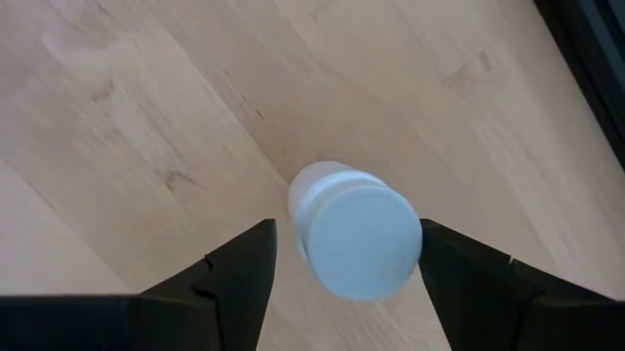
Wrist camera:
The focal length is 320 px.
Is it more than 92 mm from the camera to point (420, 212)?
yes
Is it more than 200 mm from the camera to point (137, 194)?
no
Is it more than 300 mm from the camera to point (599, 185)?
no
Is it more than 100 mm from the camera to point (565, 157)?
yes
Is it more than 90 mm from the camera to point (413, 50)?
yes
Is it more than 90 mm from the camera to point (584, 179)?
yes
